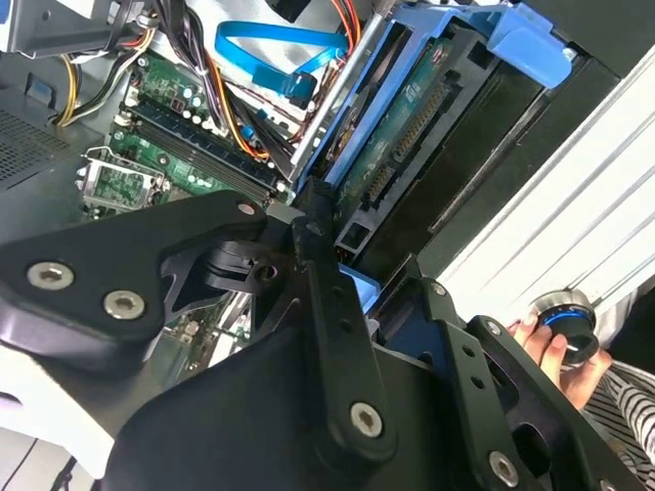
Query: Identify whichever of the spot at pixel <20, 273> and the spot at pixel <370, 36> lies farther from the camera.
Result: the spot at pixel <370, 36>
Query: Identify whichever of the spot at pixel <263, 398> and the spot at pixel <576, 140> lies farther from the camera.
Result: the spot at pixel <576, 140>
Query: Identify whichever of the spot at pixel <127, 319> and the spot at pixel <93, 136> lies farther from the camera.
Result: the spot at pixel <93, 136>
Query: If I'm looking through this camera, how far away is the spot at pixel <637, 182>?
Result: 37.4 centimetres
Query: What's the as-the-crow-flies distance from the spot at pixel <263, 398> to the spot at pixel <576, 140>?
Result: 39.4 centimetres
